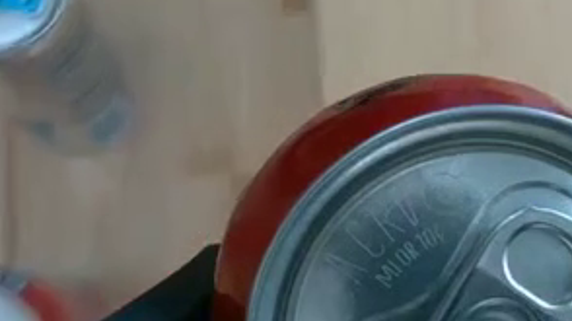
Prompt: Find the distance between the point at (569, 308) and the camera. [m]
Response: 0.072 metres

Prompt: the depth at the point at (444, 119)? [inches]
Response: 2.8 inches

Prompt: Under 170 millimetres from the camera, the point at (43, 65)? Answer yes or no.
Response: No

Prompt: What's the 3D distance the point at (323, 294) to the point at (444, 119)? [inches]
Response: 1.0 inches

